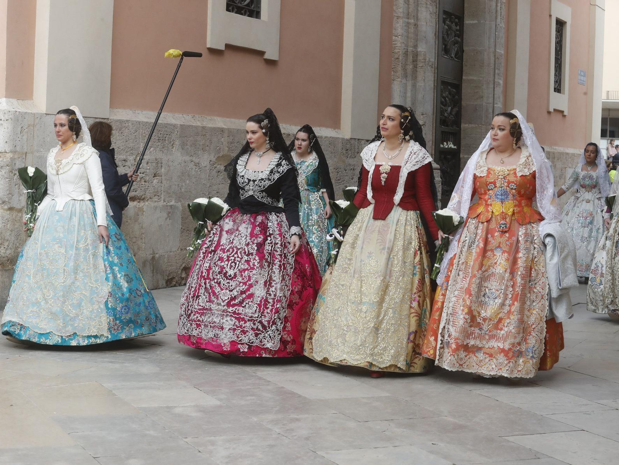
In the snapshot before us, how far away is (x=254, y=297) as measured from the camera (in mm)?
5926

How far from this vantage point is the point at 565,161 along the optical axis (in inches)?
685

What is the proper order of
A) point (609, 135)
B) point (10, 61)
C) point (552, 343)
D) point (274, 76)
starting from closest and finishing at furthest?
point (552, 343)
point (10, 61)
point (274, 76)
point (609, 135)

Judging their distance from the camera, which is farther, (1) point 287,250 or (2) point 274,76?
(2) point 274,76

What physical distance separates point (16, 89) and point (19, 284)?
2.44m

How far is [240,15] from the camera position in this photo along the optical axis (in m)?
9.97

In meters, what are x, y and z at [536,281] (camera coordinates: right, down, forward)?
(1.46, 0.31, 5.64)

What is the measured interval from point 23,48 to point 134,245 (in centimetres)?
219

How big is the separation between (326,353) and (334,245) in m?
0.81

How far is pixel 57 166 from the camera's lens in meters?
6.36

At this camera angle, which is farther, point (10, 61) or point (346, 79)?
point (346, 79)

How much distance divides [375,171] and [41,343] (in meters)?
2.58

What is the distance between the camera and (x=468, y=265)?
18.7 feet

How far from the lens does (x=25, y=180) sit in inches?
265

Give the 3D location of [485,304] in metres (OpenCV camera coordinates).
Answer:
(1.12, 0.46, 5.62)

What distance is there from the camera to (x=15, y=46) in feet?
25.9

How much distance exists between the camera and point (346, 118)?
38.2ft

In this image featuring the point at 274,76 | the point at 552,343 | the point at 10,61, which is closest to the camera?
the point at 552,343

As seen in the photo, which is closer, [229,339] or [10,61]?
[229,339]

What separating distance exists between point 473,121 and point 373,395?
10132mm

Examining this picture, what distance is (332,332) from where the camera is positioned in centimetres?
575

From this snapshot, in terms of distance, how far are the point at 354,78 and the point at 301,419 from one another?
25.2ft

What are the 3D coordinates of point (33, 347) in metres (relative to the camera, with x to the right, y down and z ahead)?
(-1.96, 0.81, 6.25)
